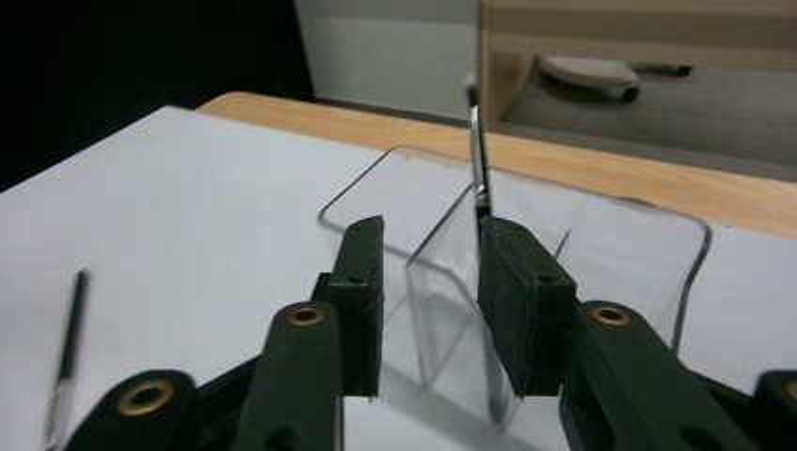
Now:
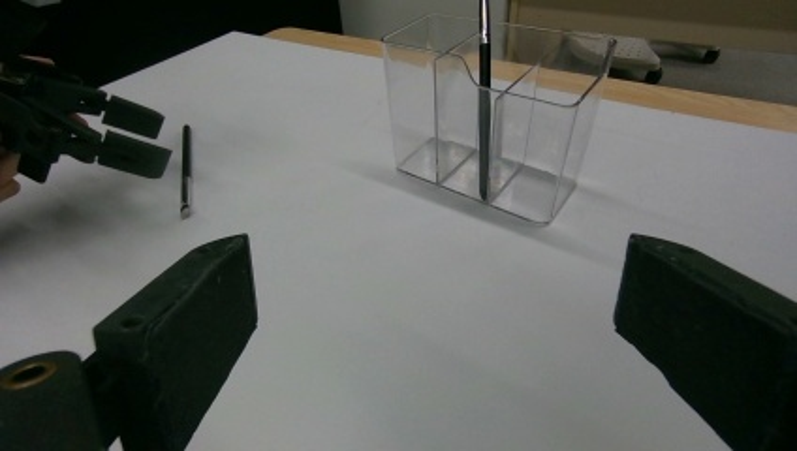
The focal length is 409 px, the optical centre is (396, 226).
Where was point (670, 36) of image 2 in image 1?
[654, 59]
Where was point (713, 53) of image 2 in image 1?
[687, 67]
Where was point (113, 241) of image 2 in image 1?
out of view
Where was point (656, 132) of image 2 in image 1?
[713, 262]
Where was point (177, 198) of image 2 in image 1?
[43, 424]
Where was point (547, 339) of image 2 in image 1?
out of view
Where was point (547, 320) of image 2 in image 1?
out of view
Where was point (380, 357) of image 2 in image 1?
out of view
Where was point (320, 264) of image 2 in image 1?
out of view
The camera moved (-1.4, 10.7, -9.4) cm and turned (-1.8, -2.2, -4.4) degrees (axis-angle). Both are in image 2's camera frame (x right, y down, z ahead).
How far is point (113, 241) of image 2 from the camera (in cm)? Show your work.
Match in image 1: out of view, so can't triangulate
Depth by eye ~ 28.9 cm
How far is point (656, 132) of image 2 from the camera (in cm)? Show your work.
Match in image 1: (713, 262)
Lens distortion: small
With the camera's turn undone = (713, 262) rotated by (1.8, 2.2, 4.4) degrees = (734, 275)
Parallax in y = 275 - 132 = 143 px
Pixels from centre = 275 - 226 = 49 px
Depth = (focal length * move down - pixels from centre * move ahead) / parallax = (409 * 10.7 - 49 * (-9.4)) / 143 = (4376.3 - (-460.6)) / 143 = 4836.9 / 143 = 33.8 cm
